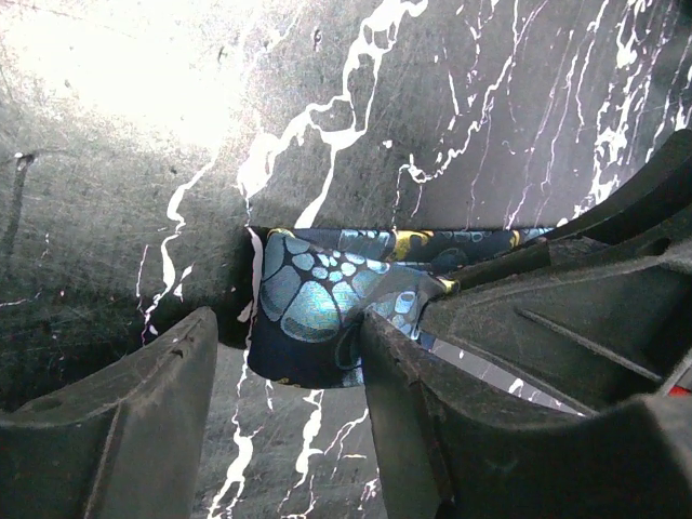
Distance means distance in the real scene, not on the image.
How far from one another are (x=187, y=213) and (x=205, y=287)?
0.024m

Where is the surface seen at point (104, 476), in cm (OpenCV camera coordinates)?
(-3.3, 2.9, 5.9)

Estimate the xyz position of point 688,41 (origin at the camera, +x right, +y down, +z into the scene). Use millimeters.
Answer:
(234, -150, 348)

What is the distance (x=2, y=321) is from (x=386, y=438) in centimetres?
9.8

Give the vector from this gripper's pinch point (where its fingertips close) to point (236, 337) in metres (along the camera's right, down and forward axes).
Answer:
(-0.018, 0.008, 0.008)

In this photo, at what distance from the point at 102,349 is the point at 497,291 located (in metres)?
0.133

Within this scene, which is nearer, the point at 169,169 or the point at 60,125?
the point at 60,125

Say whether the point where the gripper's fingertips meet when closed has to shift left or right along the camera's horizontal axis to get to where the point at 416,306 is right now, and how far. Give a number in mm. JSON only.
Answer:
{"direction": "right", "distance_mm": 45}

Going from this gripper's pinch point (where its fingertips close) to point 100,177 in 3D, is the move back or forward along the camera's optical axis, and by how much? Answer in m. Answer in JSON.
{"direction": "back", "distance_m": 0.034}

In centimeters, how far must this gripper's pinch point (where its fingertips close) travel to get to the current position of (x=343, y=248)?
3.7

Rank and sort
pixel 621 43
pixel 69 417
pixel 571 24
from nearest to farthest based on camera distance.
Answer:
pixel 69 417
pixel 571 24
pixel 621 43

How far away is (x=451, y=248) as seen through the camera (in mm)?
216

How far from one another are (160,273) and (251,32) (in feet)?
0.244

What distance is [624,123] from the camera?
0.315 m

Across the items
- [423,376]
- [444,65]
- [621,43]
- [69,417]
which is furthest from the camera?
[621,43]

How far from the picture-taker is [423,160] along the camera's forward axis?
0.644ft

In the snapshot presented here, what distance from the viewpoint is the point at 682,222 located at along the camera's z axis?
159 millimetres

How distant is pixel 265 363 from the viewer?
0.144 metres

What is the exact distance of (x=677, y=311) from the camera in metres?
0.165

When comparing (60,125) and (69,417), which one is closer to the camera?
(69,417)

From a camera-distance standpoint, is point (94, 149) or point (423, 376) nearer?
point (423, 376)

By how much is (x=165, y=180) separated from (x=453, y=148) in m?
0.128

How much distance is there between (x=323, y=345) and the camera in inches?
5.67

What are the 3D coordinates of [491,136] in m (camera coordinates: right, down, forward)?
(0.066, -0.057, 0.224)

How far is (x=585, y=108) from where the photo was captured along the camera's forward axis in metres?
0.277

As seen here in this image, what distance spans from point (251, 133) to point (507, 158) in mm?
144

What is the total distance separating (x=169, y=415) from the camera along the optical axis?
0.297 feet
